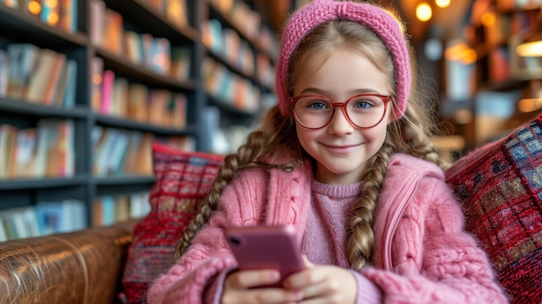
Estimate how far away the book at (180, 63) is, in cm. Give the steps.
Edges: (180, 46), (180, 80)
Real size: about 23.5 cm
Size in the image = 80 - 46 = 34 px
Focal length: about 510 px
Distance = focal length * real size / size in the image = 510 * 23.5 / 34 = 352.5 cm
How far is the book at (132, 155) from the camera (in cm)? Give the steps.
Edges: (137, 131), (127, 174)
Real size: about 26.0 cm
Size in the image = sqrt((137 - 127)^2 + (174 - 131)^2) = 44 px
Distance = focal length * real size / size in the image = 510 * 26.0 / 44 = 301.4 cm
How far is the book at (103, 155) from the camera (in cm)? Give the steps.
Edges: (109, 128), (97, 175)
Real size: about 26.1 cm
Size in the image = sqrt((109 - 97)^2 + (175 - 128)^2) = 49 px
Distance = focal length * real size / size in the image = 510 * 26.1 / 49 = 271.7 cm
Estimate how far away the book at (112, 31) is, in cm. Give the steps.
Edges: (114, 11), (112, 51)
Real size: about 21.6 cm
Size in the image = sqrt((114 - 112)^2 + (51 - 11)^2) = 40 px
Distance = focal length * real size / size in the image = 510 * 21.6 / 40 = 275.4 cm
